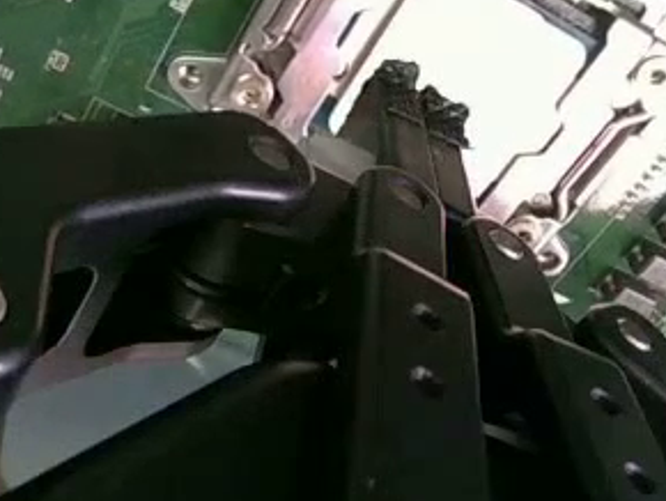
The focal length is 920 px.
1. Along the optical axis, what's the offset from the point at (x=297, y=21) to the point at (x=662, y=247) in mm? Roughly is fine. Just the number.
33
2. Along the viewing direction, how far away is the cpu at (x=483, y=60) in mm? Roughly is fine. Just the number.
179
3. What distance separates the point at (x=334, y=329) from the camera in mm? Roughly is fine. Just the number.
96
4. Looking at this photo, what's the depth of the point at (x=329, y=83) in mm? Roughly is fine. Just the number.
183
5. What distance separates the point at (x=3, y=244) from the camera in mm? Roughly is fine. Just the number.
79
